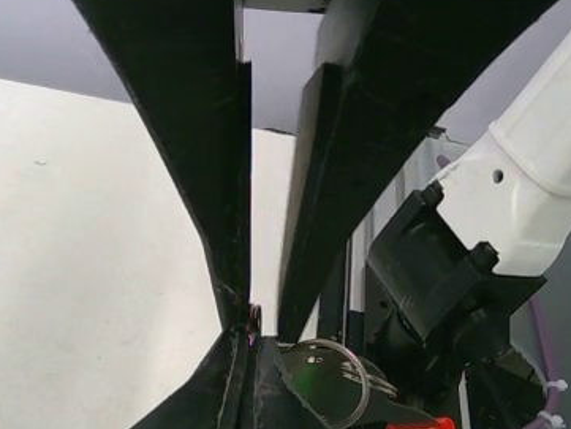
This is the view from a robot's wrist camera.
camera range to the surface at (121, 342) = 42 cm.
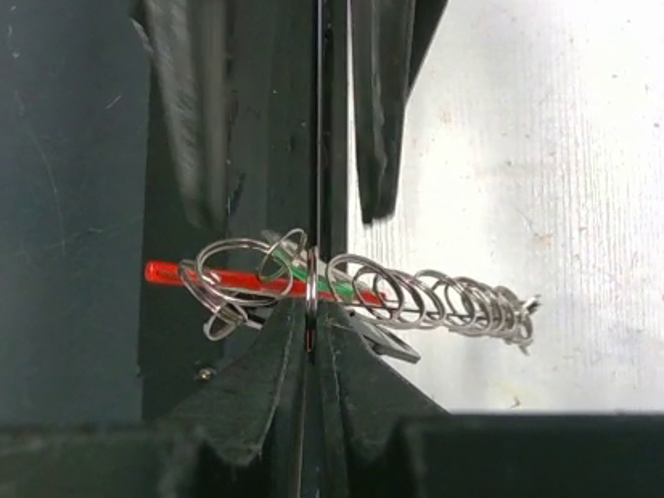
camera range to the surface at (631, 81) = 39 cm.
